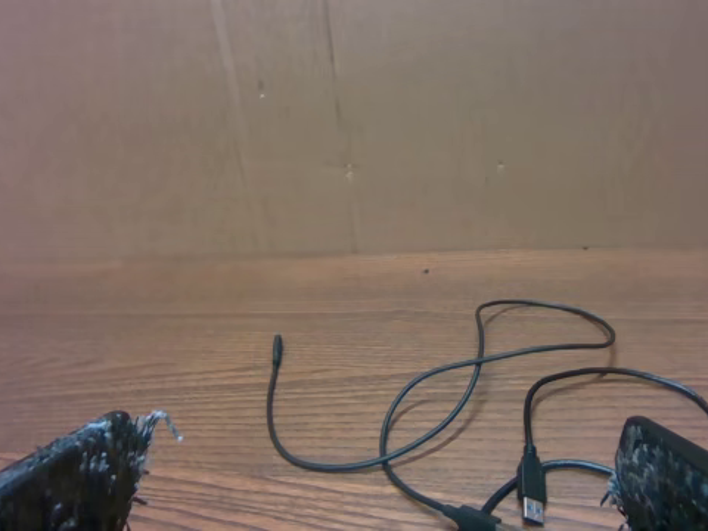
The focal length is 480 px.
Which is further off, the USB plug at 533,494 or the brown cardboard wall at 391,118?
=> The farther one is the brown cardboard wall.
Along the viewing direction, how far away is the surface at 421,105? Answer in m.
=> Somewhere near 0.567 m.
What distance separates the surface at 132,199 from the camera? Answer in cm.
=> 72.5 cm from the camera.
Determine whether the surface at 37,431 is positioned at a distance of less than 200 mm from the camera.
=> no
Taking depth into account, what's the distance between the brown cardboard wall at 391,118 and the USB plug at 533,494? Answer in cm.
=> approx 44.4 cm
